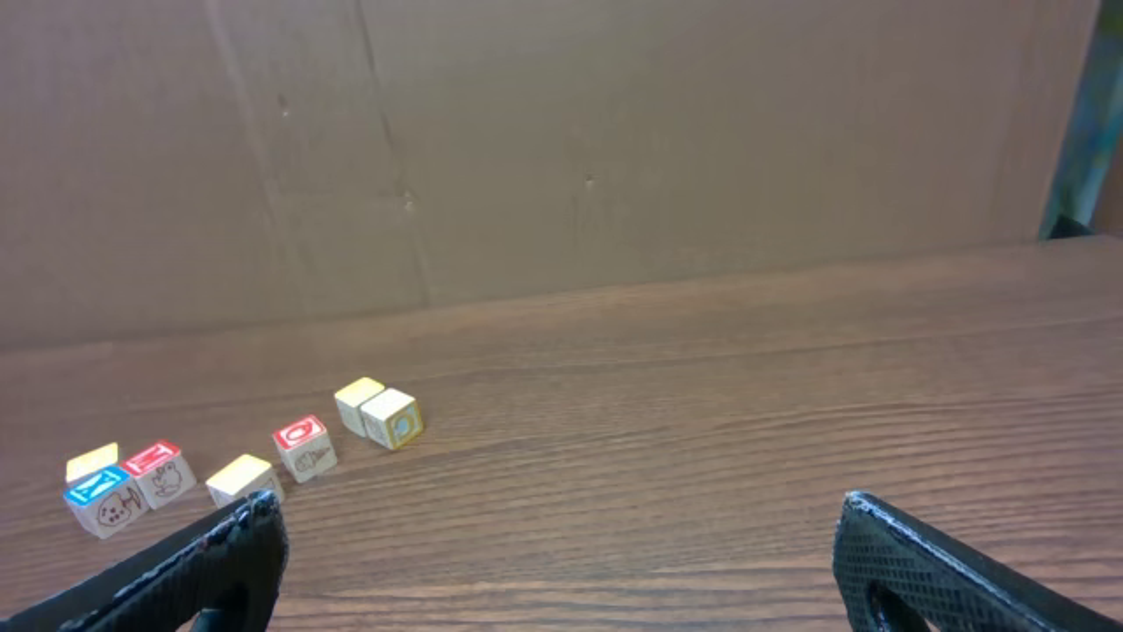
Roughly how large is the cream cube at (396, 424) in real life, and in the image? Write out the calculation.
Physical span ≈ 4.2 cm
Opposite edges: (376, 395), (408, 442)
Span in pixels = √((408 − 376)² + (442 − 395)²) = 57 px
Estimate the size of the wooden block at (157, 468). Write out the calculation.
Physical span ≈ 3.9 cm
Opposite edges: (145, 450), (176, 496)
Span in pixels = √((176 − 145)² + (496 − 450)²) = 55 px
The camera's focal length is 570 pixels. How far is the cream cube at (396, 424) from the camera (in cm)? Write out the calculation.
Distance = focal length × physical span / span in pixels = 570 × 4.2 / 57 = 42.0 cm
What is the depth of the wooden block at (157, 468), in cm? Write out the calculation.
Distance = focal length × physical span / span in pixels = 570 × 3.9 / 55 = 40.4 cm
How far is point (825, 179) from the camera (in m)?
0.584
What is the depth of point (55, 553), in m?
0.367
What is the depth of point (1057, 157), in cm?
57.0
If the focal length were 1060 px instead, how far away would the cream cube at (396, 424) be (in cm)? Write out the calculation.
Distance = focal length × physical span / span in pixels = 1060 × 4.2 / 57 = 78.1 cm
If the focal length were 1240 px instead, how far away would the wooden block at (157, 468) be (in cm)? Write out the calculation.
Distance = focal length × physical span / span in pixels = 1240 × 3.9 / 55 = 87.9 cm
